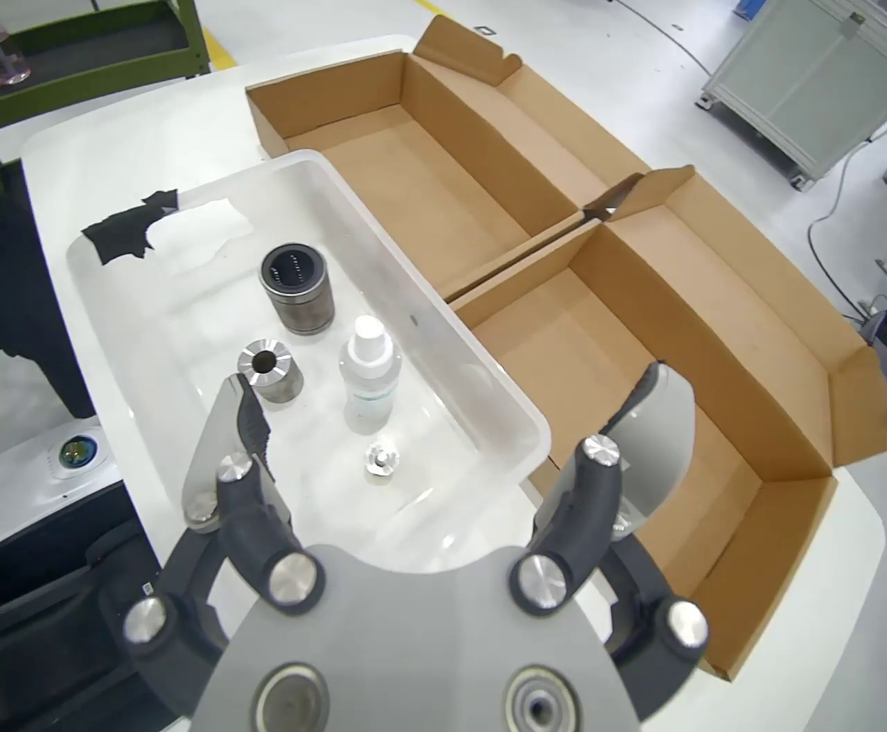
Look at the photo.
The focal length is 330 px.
Q: Which is more compact in actual size, the dark cylindrical bearing or the tiny metal nut?
A: the dark cylindrical bearing B: the tiny metal nut
A: B
Q: In this photo, which way must the tiny metal nut travel vertically to reach the dark cylindrical bearing: up or down?
A: down B: up
A: B
Q: In camera-relative terms, what left/right, up/down and forward/back movement carries the short metal collar seen at (269,366) to the position of the tiny metal nut seen at (380,458)?
A: 8.3 cm left, 7.6 cm down, 1.4 cm forward B: 8.3 cm right, 7.6 cm down, 1.4 cm forward C: 8.3 cm left, 7.6 cm up, 1.4 cm forward D: 8.3 cm right, 7.6 cm up, 1.4 cm forward
A: B
Q: Right or left? Which way must the dark cylindrical bearing be moved for it to appear horizontally centred in the photo?
A: left B: right
A: B
